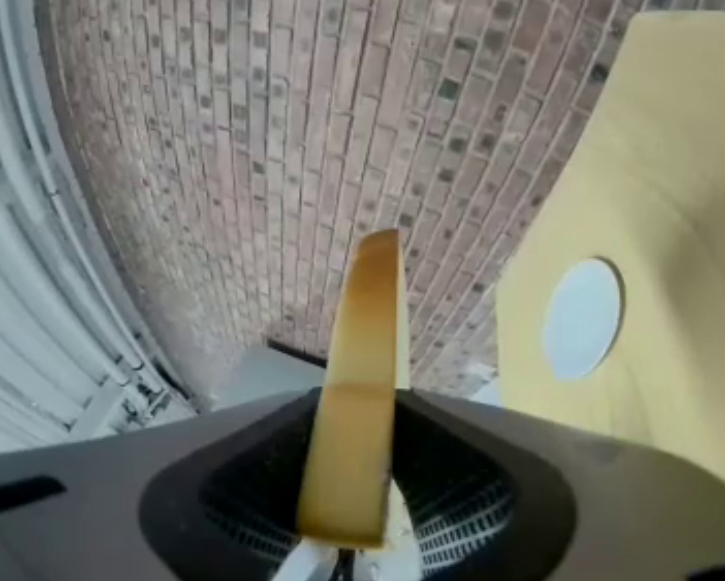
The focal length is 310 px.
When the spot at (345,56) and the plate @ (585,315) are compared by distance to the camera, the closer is the plate @ (585,315).
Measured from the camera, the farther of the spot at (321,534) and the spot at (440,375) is the spot at (440,375).
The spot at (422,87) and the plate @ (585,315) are 57.5 cm apart.
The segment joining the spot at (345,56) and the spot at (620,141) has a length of 58.6 cm.
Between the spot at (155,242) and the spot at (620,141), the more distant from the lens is the spot at (155,242).
